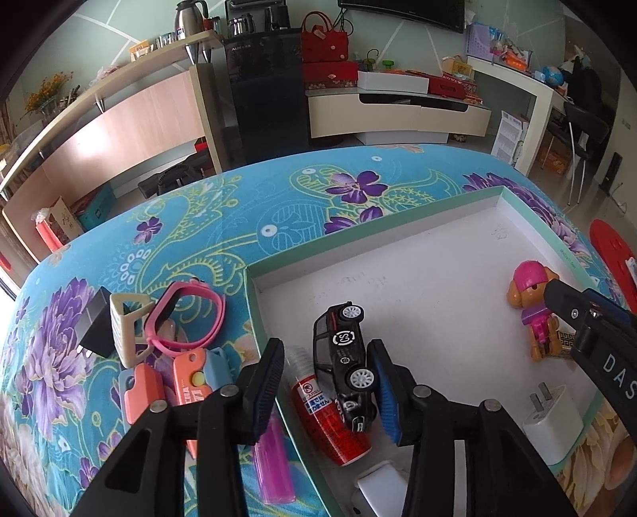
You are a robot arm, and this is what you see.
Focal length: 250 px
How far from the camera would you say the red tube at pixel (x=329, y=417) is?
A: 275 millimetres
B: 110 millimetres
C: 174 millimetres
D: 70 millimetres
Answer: B: 110 millimetres
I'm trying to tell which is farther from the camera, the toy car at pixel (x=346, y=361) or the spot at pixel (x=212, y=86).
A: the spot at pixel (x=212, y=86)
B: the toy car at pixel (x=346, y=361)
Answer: A: the spot at pixel (x=212, y=86)
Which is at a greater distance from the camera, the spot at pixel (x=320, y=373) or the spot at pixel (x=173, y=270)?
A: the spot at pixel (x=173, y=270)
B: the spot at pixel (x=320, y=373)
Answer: A: the spot at pixel (x=173, y=270)
